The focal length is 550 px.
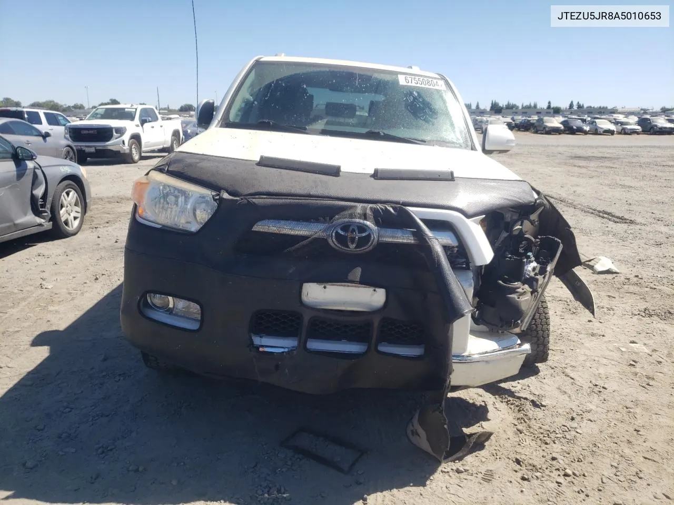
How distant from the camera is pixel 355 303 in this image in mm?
2412

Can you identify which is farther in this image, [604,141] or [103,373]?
[604,141]

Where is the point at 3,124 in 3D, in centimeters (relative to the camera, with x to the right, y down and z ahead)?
(-743, -285, 1228)

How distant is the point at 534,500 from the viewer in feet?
8.28

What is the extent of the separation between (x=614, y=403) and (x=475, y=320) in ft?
4.10

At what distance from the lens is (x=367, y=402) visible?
330 centimetres

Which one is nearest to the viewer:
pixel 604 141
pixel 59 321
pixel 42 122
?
pixel 59 321

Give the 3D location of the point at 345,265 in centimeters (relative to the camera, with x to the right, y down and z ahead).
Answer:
(4, 6, 239)

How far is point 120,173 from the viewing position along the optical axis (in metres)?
14.3

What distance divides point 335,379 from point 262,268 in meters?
0.61

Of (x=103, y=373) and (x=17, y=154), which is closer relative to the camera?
(x=103, y=373)

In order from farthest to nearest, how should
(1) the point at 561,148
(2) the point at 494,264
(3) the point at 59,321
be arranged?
(1) the point at 561,148
(3) the point at 59,321
(2) the point at 494,264

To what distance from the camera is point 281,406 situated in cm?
318

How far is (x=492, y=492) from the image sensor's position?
257 cm

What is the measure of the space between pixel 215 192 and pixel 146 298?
2.05 feet

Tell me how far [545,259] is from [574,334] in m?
1.40

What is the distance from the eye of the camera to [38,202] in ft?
20.4

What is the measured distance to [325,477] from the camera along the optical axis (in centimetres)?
259

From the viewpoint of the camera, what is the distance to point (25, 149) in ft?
19.7

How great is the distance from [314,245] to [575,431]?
190 cm

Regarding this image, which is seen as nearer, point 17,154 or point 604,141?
point 17,154

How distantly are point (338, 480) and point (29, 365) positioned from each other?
222cm

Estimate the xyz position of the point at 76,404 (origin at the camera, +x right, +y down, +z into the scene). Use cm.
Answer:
(-146, 85, 309)
